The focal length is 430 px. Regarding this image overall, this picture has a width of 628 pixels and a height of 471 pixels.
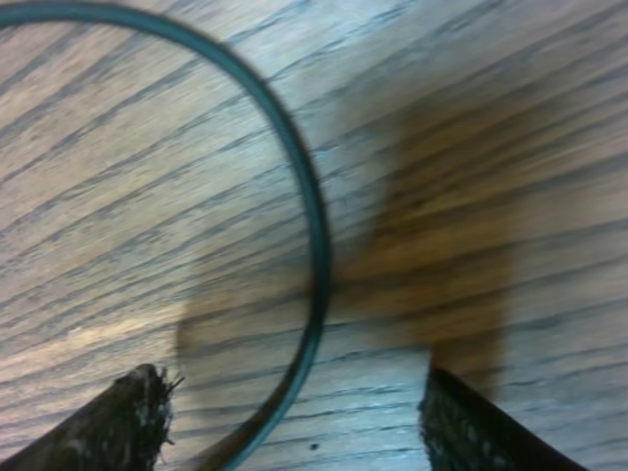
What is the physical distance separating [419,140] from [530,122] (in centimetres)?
2.1

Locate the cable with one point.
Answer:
(321,249)

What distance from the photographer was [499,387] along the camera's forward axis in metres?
0.097

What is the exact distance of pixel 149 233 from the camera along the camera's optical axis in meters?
0.100

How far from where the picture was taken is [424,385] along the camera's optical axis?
9.9 cm

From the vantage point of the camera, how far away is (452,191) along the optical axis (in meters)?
0.087

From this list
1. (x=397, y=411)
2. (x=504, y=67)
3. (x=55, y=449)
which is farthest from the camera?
(x=397, y=411)

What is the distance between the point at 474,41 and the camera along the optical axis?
0.259ft

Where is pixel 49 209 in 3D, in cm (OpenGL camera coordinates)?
(-6.6, 0.6, -10.3)

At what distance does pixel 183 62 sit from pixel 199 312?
57 millimetres

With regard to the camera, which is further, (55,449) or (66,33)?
(66,33)

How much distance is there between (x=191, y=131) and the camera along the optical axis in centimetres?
9.2

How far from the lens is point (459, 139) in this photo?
84 mm

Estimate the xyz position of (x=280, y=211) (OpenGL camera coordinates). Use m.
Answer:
(-0.007, 0.005, -0.093)

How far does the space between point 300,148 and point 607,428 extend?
0.299 feet

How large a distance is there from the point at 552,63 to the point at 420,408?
3.02 inches

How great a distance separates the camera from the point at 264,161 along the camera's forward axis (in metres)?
0.091
